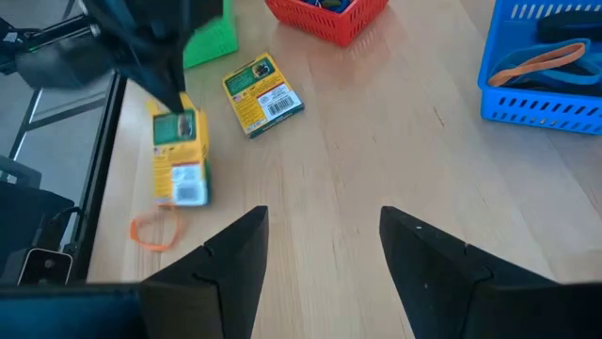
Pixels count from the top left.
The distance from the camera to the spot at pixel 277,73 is 369 mm.
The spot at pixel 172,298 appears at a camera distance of 40 mm.
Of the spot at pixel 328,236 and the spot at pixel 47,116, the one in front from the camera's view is the spot at pixel 328,236.
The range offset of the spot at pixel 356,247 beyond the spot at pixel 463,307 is 199 mm.
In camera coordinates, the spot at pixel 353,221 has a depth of 273 mm.
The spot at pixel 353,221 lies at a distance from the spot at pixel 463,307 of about 211 mm.
